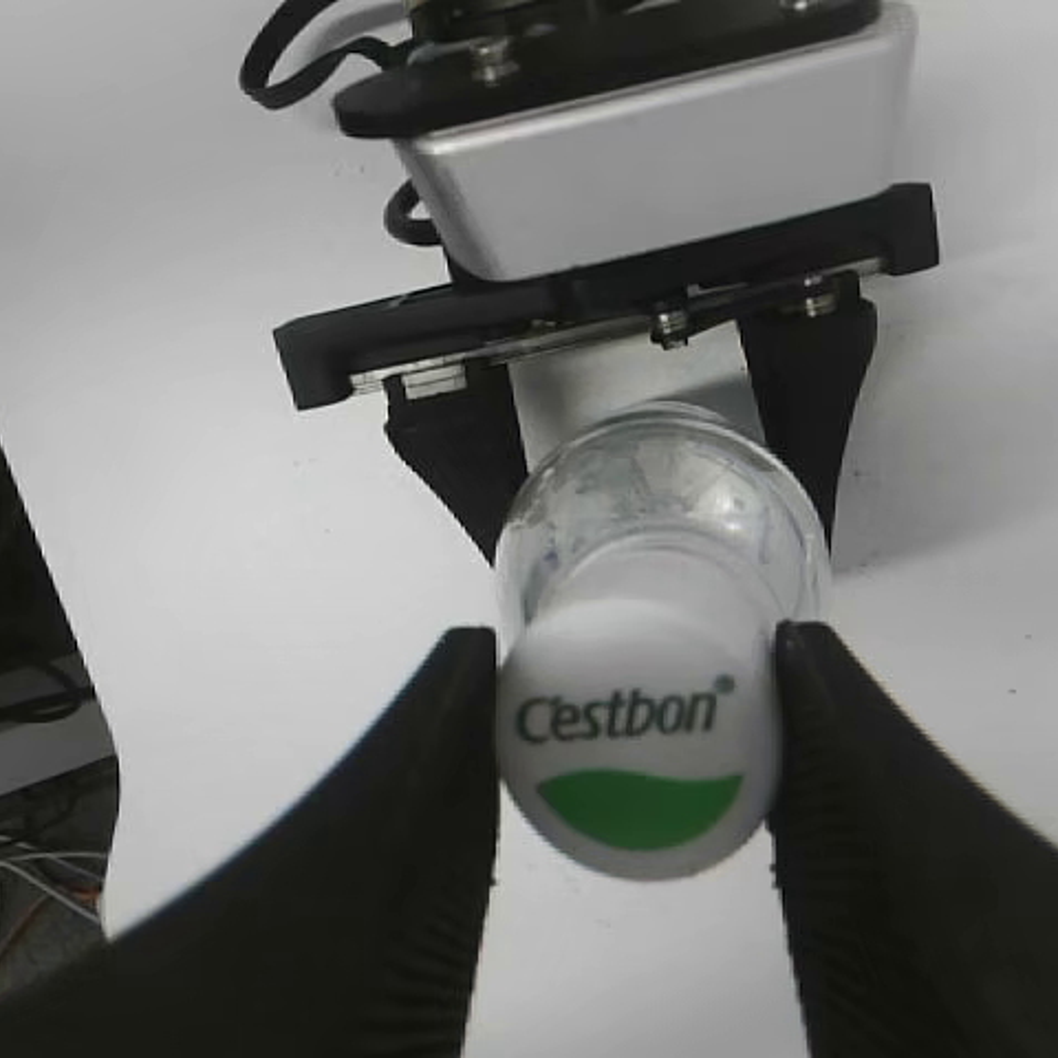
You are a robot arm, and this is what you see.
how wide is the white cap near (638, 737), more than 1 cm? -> yes
